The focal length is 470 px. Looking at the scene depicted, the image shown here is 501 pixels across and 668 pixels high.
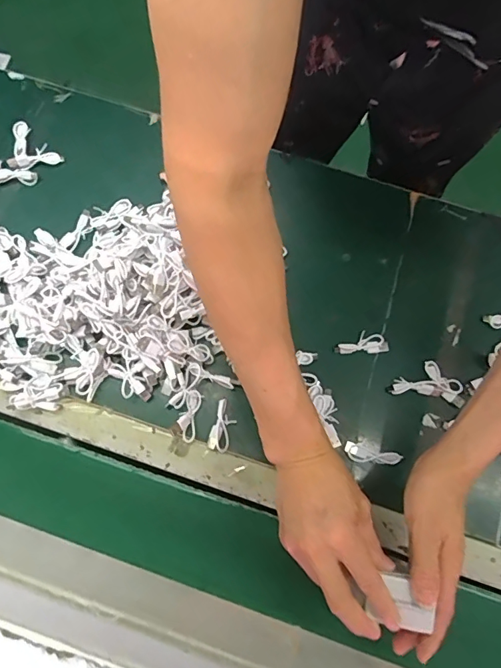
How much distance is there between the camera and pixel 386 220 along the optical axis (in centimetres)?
62.4

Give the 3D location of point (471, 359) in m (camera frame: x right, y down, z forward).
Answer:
(0.274, 0.031, 0.581)

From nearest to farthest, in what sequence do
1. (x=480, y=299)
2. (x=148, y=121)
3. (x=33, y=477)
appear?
(x=480, y=299) → (x=148, y=121) → (x=33, y=477)

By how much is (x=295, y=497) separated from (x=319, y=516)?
0.091 feet

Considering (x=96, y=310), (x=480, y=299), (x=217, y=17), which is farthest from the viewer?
(x=480, y=299)

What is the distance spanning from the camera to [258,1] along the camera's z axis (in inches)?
9.04

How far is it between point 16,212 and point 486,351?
62.3 centimetres

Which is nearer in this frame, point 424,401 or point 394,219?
point 424,401

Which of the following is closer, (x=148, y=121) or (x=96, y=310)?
(x=96, y=310)

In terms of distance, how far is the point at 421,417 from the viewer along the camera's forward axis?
55.1 cm

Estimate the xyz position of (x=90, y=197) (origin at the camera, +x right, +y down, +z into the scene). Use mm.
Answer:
(-212, -181, 620)

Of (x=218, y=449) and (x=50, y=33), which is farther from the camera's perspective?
(x=50, y=33)

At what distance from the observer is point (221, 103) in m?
0.268

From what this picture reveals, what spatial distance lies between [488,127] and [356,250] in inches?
11.08

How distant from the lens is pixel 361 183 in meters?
0.633

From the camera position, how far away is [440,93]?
22.46 inches

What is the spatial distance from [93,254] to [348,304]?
323mm

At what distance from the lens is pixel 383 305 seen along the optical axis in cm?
58.7

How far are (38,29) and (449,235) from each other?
173.1 centimetres

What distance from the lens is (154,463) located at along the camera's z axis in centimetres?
53.6

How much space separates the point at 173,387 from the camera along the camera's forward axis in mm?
547

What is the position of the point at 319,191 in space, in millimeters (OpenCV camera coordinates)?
(92, -191, 624)

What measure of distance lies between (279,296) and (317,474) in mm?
164
